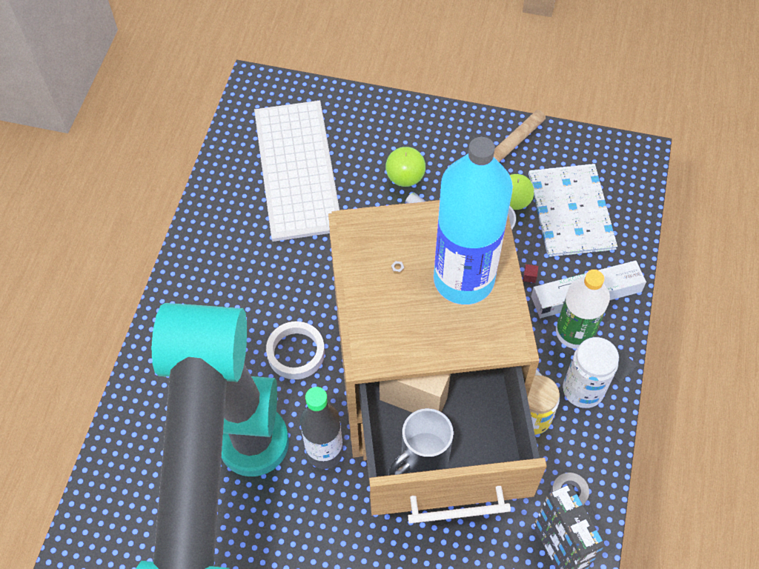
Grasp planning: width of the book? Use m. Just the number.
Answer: 0.13
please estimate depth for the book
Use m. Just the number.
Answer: 1.86
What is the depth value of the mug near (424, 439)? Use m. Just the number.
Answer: 1.48
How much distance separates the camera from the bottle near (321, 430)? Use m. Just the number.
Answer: 1.50
